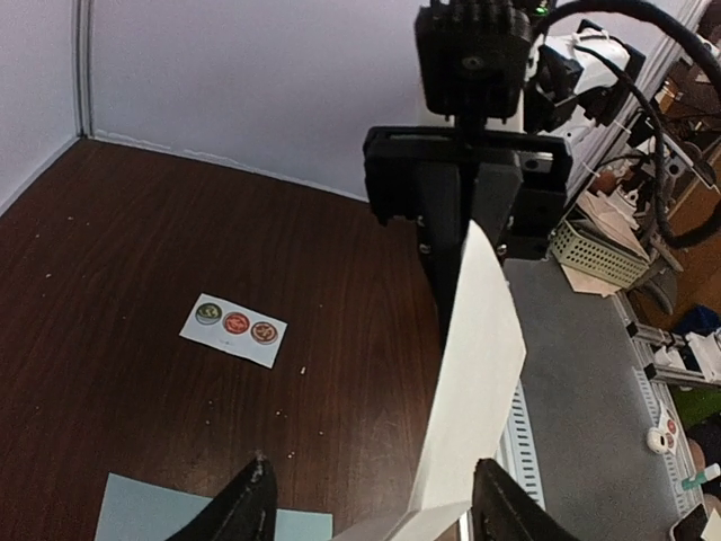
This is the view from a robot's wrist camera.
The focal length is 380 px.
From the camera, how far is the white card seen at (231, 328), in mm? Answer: 422
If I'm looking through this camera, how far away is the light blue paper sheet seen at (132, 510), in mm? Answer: 254
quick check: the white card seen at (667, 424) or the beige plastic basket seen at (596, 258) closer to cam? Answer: white card
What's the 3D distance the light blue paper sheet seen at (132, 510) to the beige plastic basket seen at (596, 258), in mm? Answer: 915
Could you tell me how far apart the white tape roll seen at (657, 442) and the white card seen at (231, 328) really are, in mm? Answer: 697
